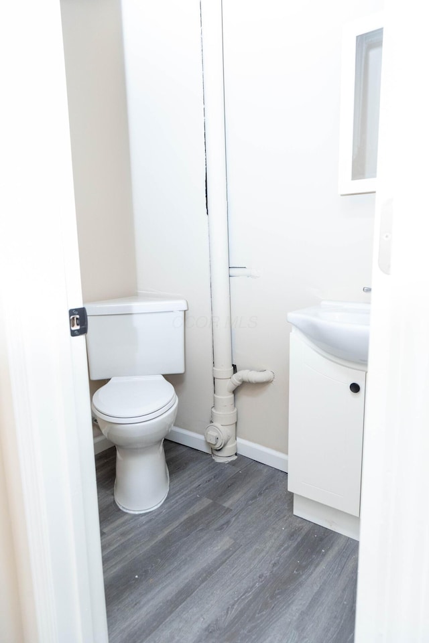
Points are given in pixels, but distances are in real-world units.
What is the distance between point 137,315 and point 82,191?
68 centimetres

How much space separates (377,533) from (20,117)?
81 cm

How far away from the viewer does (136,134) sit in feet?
7.26

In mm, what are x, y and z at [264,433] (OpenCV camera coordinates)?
(243, 544, 2064)

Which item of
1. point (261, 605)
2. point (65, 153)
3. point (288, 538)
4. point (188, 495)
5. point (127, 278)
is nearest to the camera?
point (65, 153)

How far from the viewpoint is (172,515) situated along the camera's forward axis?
5.68 feet

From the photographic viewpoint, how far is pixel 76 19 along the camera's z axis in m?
1.95

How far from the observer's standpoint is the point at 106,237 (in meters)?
2.21

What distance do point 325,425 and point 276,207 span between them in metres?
0.93

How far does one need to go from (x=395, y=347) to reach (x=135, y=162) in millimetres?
2083

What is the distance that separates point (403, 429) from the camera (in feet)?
1.54

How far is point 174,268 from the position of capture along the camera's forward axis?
2197 millimetres

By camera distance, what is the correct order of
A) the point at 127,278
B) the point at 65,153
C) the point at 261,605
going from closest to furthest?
the point at 65,153 < the point at 261,605 < the point at 127,278

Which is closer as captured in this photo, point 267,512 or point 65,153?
point 65,153

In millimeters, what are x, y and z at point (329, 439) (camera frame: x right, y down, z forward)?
(414, 424, 1526)

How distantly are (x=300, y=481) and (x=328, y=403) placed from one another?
1.15ft

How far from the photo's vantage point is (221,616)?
125 cm

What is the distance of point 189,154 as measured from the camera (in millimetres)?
2025

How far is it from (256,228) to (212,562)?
53.1 inches

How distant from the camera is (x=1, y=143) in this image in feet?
2.27

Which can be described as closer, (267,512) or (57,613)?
(57,613)

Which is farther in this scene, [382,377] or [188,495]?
[188,495]

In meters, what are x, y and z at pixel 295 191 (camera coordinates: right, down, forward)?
(0.34, -0.54, 1.76)
